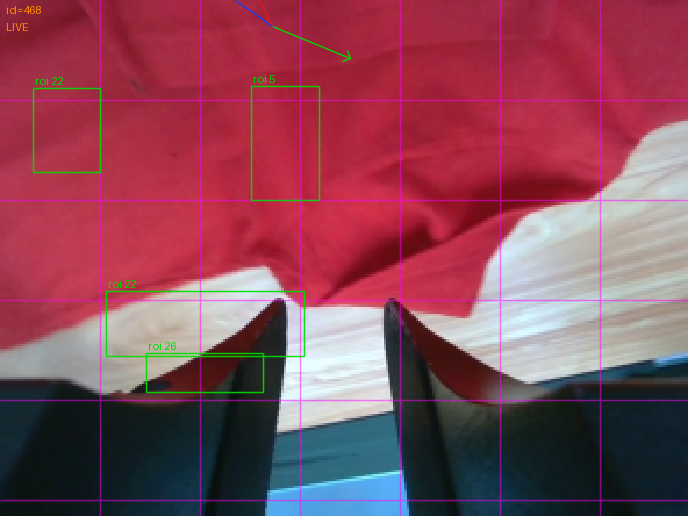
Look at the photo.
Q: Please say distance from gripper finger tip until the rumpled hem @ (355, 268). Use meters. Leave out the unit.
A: 0.083
